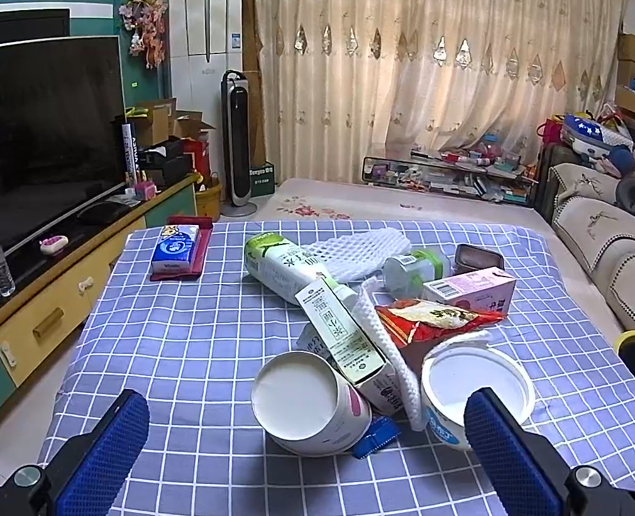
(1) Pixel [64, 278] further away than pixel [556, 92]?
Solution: No
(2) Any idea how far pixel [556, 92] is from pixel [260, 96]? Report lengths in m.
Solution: About 2.3 m
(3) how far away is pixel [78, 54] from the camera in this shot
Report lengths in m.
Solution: About 1.4 m
